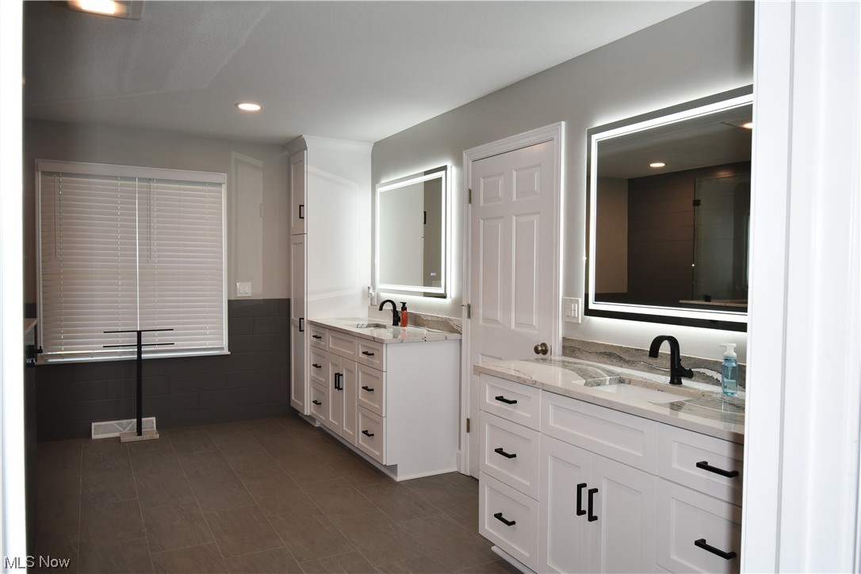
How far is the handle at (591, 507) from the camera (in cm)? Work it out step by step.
Edge pixels: (593, 487), (592, 521)
True size ~ 12.3 cm
Size in pixels = sqrt((593 - 592)**2 + (521 - 487)**2) = 34 px
Focal length ~ 600 px
Depth = focal length * true size / size in pixels = 600 * 12.3 / 34 = 217.1 cm
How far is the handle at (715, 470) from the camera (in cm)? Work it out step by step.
Edge pixels: (695, 463), (738, 476)
True size ~ 13.0 cm
Size in pixels = sqrt((738 - 695)**2 + (476 - 463)**2) = 45 px
Depth = focal length * true size / size in pixels = 600 * 13.0 / 45 = 173.3 cm
